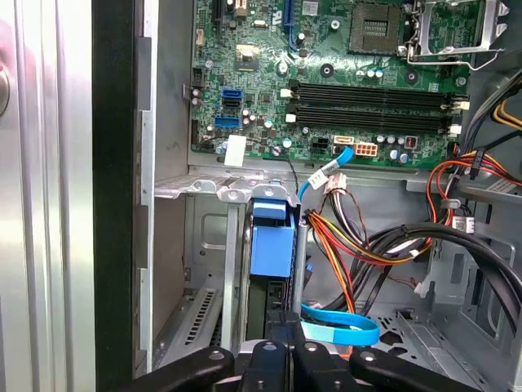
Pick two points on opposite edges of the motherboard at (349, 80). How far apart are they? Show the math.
Physical size ≈ 24.7 cm
Edge pixels: (192, 72), (465, 87)
Size in the image = sqrt((465 - 192)^2 + (87 - 72)^2) = 273 px
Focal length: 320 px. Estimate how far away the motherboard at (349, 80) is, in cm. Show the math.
Depth = focal length * physical size / size in the image = 320 * 24.7 / 273 = 29.0 cm
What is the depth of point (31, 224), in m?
0.338
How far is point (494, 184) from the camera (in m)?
0.262
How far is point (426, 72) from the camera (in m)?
0.287
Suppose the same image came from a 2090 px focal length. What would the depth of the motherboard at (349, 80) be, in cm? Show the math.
Depth = focal length * physical size / size in the image = 2090 * 24.7 / 273 = 189.1 cm
